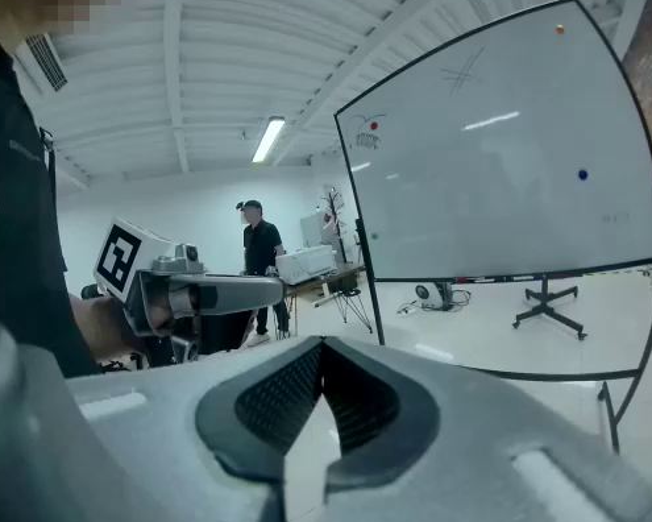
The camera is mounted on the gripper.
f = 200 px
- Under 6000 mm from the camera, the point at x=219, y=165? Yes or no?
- Yes
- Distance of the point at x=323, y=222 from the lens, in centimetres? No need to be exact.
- 357 cm
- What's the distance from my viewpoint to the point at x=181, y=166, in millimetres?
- 2795 mm
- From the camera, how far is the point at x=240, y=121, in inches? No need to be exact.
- 90 in
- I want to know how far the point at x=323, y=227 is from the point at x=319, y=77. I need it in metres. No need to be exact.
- 2.36 m
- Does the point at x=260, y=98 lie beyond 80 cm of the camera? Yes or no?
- Yes
